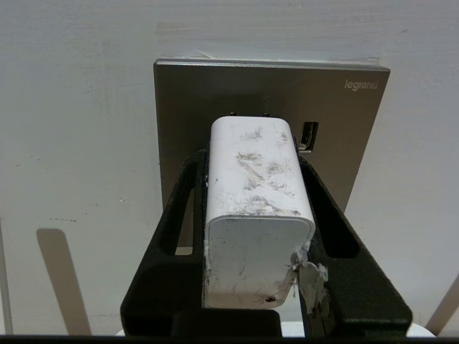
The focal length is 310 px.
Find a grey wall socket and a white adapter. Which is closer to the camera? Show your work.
Grey wall socket: pixel (271, 95), depth ≈ 12.1 cm
White adapter: pixel (257, 201), depth ≈ 8.7 cm
Comparison: 8.7 < 12.1
Closer to the camera: white adapter
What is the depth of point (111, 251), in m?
0.176
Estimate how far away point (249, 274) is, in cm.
9.7
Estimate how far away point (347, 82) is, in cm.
11.9
